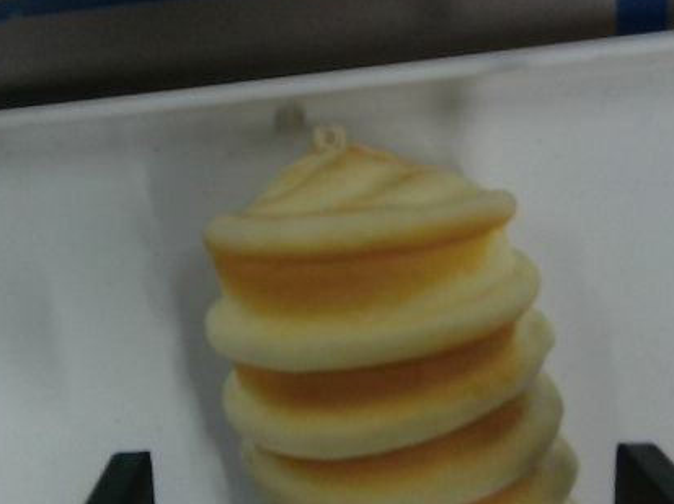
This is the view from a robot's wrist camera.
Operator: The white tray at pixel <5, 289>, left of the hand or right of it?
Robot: left
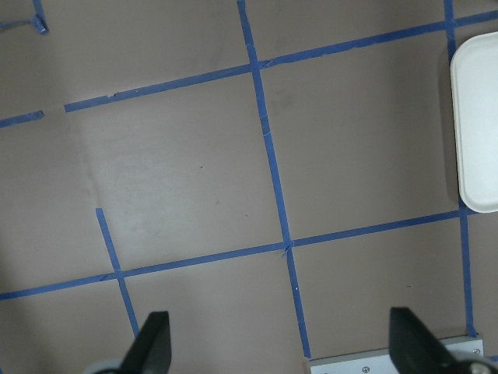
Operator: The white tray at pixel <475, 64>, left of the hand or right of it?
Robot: right
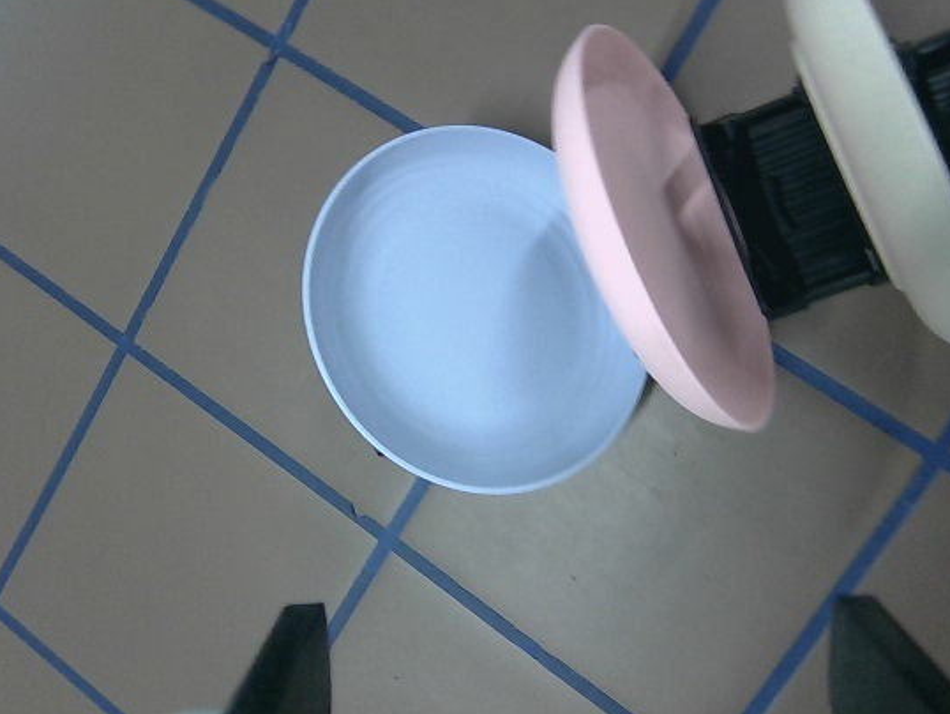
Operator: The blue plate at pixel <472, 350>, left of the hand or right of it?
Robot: left
